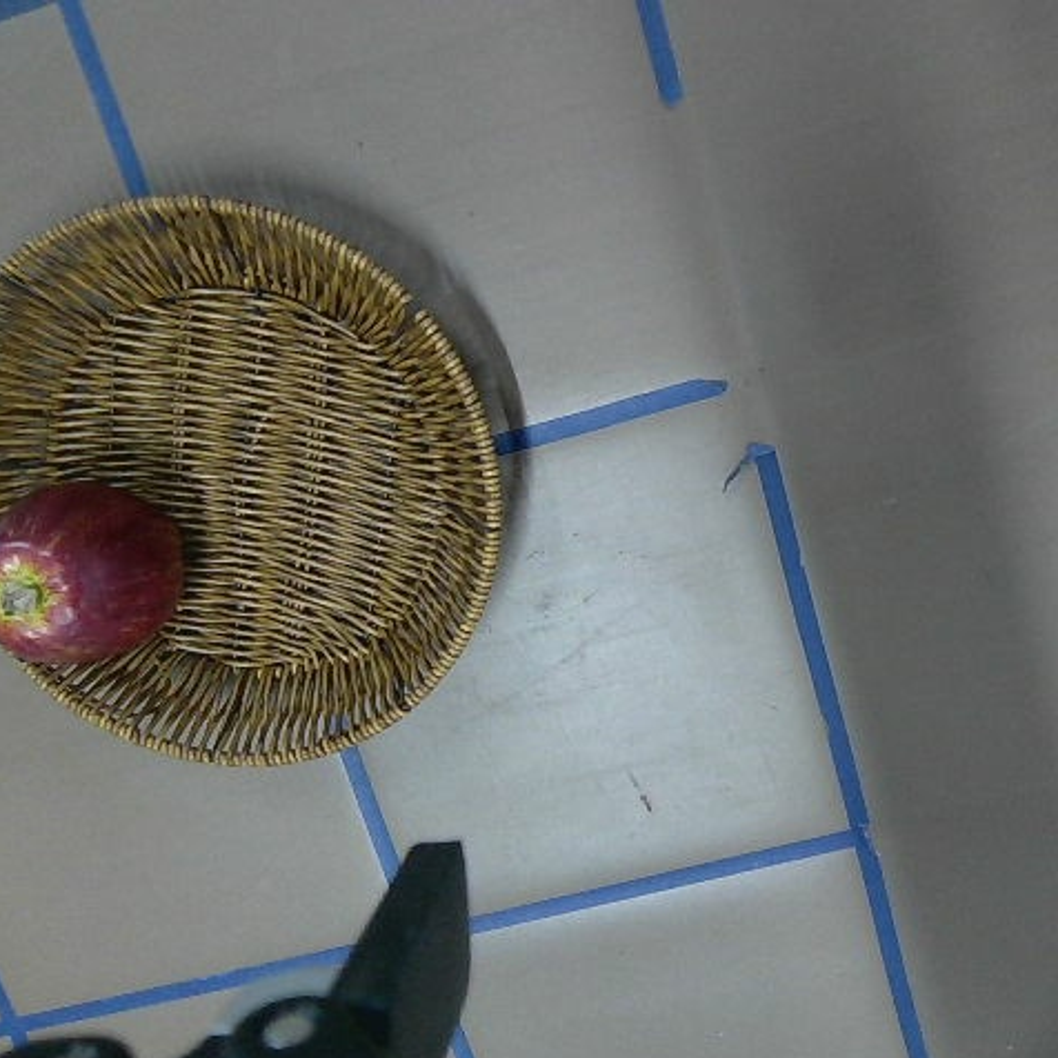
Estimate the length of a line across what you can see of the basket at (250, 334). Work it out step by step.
Physical size ≈ 25.0 cm
Edge pixels: (231, 201), (231, 763)
Apparent size = 763 - 201 = 562 px
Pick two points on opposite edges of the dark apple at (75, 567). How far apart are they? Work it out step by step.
Physical size ≈ 7.5 cm
Edge pixels: (75, 483), (75, 663)
Apparent size = 663 - 483 = 180 px
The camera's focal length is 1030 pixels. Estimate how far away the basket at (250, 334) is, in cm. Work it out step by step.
Distance = focal length · physical size / apparent size = 1030 · 25.0 / 562 = 45.8 cm
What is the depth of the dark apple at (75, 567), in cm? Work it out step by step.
Distance = focal length · physical size / apparent size = 1030 · 7.5 / 180 = 42.9 cm
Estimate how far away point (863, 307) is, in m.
0.455
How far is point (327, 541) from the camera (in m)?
0.474
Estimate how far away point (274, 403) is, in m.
0.460
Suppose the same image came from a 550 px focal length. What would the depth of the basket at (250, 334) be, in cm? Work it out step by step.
Distance = focal length · physical size / apparent size = 550 · 25.0 / 562 = 24.5 cm
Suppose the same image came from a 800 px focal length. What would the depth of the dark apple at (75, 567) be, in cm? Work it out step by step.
Distance = focal length · physical size / apparent size = 800 · 7.5 / 180 = 33.3 cm
